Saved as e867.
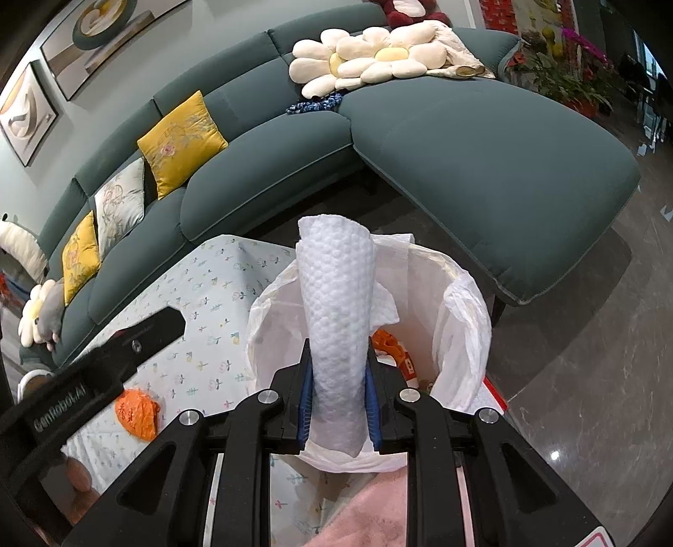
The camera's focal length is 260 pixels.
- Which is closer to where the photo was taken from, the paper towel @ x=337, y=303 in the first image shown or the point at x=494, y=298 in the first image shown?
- The paper towel @ x=337, y=303 in the first image shown
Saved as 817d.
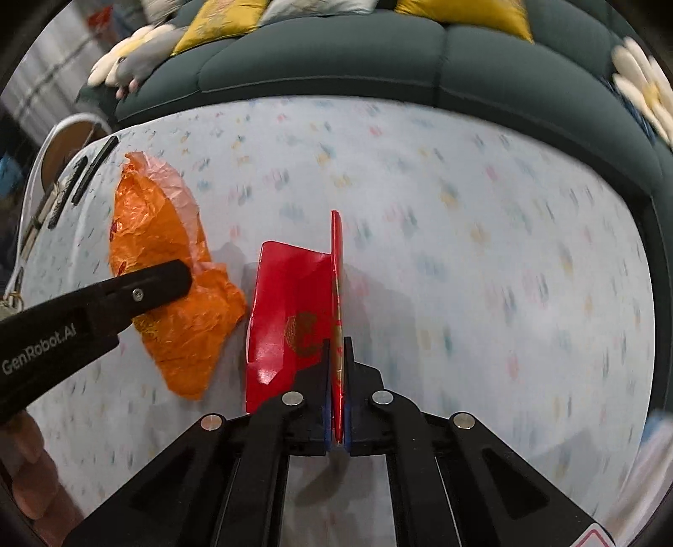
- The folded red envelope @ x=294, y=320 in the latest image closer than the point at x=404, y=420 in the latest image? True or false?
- False
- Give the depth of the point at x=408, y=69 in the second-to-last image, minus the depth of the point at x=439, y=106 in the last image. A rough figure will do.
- 321 millimeters
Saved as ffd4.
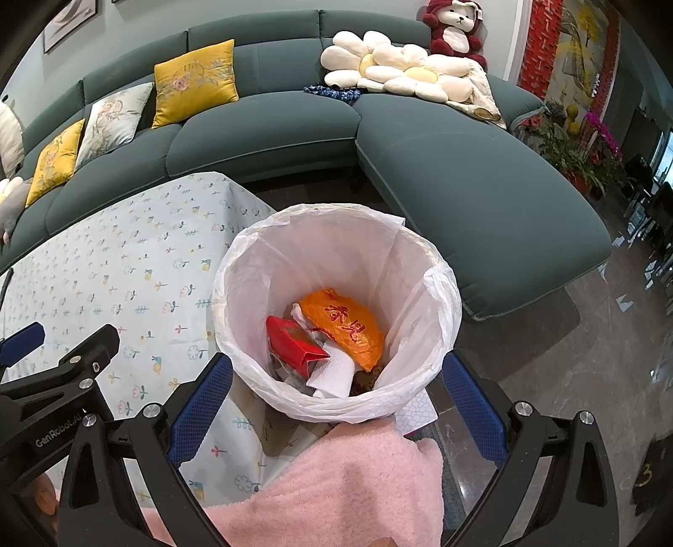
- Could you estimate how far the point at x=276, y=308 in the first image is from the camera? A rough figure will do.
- 307 millimeters
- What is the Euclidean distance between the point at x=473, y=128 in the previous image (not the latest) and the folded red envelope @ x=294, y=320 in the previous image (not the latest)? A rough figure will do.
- 216 millimeters
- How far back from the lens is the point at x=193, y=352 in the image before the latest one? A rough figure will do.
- 109 millimeters
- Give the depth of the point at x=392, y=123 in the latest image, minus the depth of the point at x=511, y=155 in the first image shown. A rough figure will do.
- 295 millimeters
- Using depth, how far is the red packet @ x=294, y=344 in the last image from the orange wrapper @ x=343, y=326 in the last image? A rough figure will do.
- 81 millimeters
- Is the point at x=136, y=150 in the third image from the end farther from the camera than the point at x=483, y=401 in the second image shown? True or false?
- True
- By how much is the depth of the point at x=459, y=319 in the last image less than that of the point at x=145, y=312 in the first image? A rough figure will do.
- 215 millimeters
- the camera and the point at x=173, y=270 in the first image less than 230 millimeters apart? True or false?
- False
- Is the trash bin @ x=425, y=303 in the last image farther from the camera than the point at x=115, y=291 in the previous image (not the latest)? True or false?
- True
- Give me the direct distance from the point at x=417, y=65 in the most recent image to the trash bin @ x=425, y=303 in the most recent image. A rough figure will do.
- 1346 millimeters
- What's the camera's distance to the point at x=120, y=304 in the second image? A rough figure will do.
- 70 millimeters
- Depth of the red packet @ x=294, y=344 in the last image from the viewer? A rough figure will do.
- 332 millimeters
